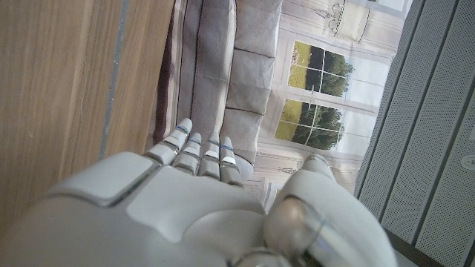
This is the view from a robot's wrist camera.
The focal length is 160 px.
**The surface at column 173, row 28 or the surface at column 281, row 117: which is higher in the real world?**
the surface at column 281, row 117

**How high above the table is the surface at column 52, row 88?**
0.0 centimetres

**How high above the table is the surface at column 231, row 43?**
20.2 centimetres

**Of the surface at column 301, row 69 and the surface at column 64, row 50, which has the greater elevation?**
the surface at column 301, row 69

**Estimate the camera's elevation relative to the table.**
17.4 centimetres

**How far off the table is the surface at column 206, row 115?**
18.0 centimetres

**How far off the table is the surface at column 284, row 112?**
45.1 centimetres

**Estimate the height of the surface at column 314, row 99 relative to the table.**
54.7 centimetres

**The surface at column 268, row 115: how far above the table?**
40.1 centimetres

